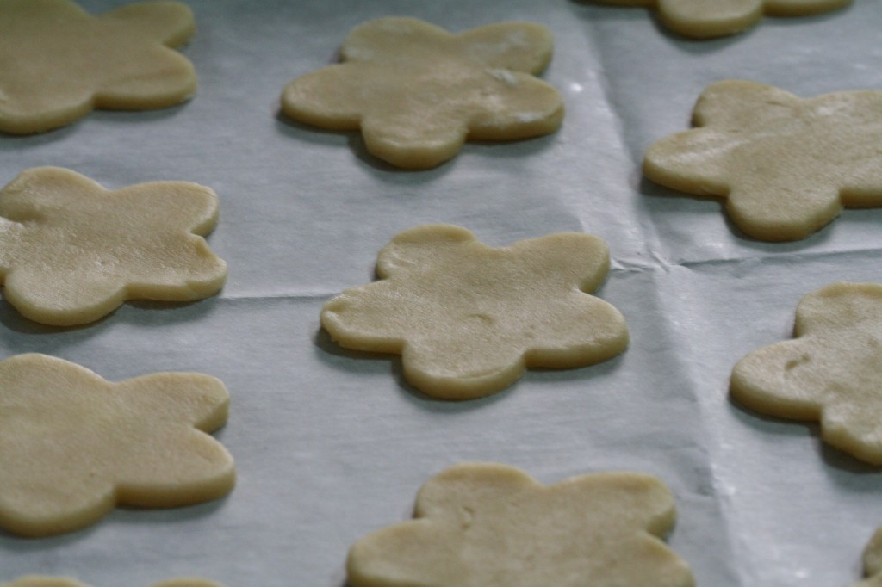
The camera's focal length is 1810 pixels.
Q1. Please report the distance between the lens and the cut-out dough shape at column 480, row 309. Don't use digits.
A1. Four hundred twenty-one millimetres.

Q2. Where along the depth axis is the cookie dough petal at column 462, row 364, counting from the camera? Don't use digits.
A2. Four hundred seven millimetres.

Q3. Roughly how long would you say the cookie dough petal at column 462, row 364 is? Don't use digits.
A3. Twenty-eight millimetres.

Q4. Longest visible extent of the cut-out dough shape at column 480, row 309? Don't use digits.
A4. Sixty-seven millimetres.

